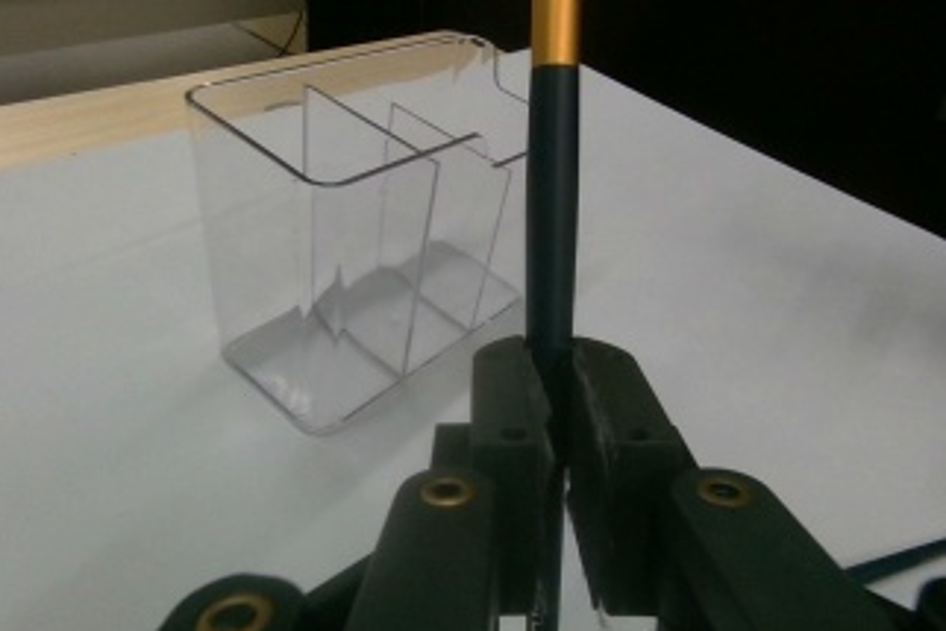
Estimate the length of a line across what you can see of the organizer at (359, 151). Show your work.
Actual span ≈ 11.5 cm
Opposite edges: (347, 57), (397, 382)
Span in pixels = √((397 − 347)² + (382 − 57)²) = 329 px
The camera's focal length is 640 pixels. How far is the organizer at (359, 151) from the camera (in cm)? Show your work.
Depth = focal length × actual span ÷ span in pixels = 640 × 11.5 ÷ 329 = 22.4 cm
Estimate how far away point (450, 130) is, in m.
0.27
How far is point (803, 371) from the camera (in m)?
0.31
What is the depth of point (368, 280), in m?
0.19
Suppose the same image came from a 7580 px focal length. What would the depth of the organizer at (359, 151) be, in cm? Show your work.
Depth = focal length × actual span ÷ span in pixels = 7580 × 11.5 ÷ 329 = 265.0 cm
